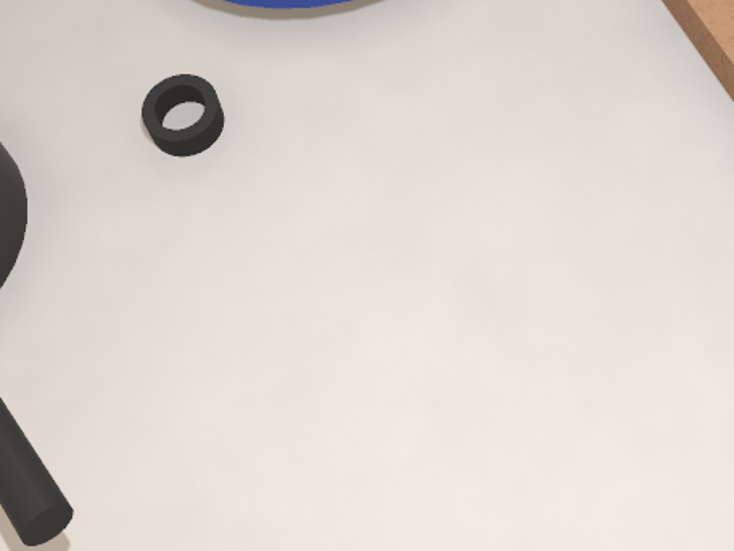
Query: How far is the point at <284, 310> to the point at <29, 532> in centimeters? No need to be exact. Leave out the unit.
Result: 19
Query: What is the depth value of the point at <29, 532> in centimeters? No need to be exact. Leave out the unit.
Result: 31
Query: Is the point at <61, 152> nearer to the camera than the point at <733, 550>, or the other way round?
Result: point at <733, 550>
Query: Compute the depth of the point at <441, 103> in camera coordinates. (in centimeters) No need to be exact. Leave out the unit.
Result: 51
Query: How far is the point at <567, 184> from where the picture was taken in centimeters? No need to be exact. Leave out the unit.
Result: 49
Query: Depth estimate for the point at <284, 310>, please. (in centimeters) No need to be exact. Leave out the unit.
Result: 46
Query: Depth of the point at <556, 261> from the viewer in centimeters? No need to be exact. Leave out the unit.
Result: 47
